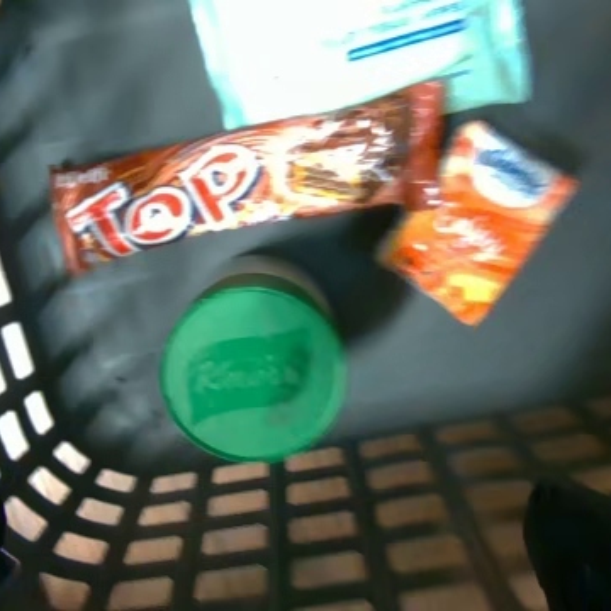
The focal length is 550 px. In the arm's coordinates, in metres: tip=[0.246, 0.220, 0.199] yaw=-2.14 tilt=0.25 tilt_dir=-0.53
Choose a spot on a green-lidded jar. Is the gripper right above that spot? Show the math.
Green-lidded jar: pixel (253, 362)
Where the gripper would land: (260, 348)
Error right in the image ≈ -0.002 m
Error up in the image ≈ -0.005 m
Image right, in the arm's axes = (cos(yaw), sin(yaw)) = (cos(-2.14), sin(-2.14)) = (-0.539, -0.842)
Image up, in the arm's axes = (-sin(yaw), cos(yaw)) = (0.842, -0.539)
Move = error right × image right + error up × image up = -0.002 × (-0.539, -0.842) + (-0.005) × (0.842, -0.539) = (-0.003, 0.004) m
Goal = tip + move = (0.246, 0.220) + (-0.003, 0.004) = (0.243, 0.224) m
Distance to move = √((-0.003)² + 0.004²) = 0.005 m
Lined up (within 0.02 m)? 0.005 < 0.02, so yes
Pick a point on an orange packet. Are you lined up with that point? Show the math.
Orange packet: pixel (457, 248)
Where the gripper would land: (260, 348)
Error right in the image ≈ 0.084 m
Error up in the image ≈ 0.030 m
Image right, in the arm's axes = (cos(yaw), sin(yaw)) = (cos(-2.14), sin(-2.14)) = (-0.539, -0.842)
Image up, in the arm's axes = (-sin(yaw), cos(yaw)) = (0.842, -0.539)
Move = error right × image right + error up × image up = 0.084 × (-0.539, -0.842) + 0.030 × (0.842, -0.539) = (-0.020, -0.087) m
Goal = tip + move = (0.246, 0.220) + (-0.020, -0.087) = (0.226, 0.133) m
Distance to move = √((-0.020)² + (-0.087)²) = 0.089 m
Lined up (within 0.02 m)? 0.089 ≥ 0.02, so no
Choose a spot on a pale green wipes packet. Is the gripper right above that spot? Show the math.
Pale green wipes packet: pixel (302, 56)
Where the gripper would land: (260, 348)
Error right in the image ≈ 0.016 m
Error up in the image ≈ 0.107 m
Image right, in the arm's axes = (cos(yaw), sin(yaw)) = (cos(-2.14), sin(-2.14)) = (-0.539, -0.842)
Image up, in the arm's axes = (-sin(yaw), cos(yaw)) = (0.842, -0.539)
Move = error right × image right + error up × image up = 0.016 × (-0.539, -0.842) + 0.107 × (0.842, -0.539) = (0.081, -0.071) m
Goal = tip + move = (0.246, 0.220) + (0.081, -0.071) = (0.327, 0.149) m
Distance to move = √(0.081² + (-0.071)²) = 0.108 m
Lined up (within 0.02 m)? 0.108 ≥ 0.02, so no
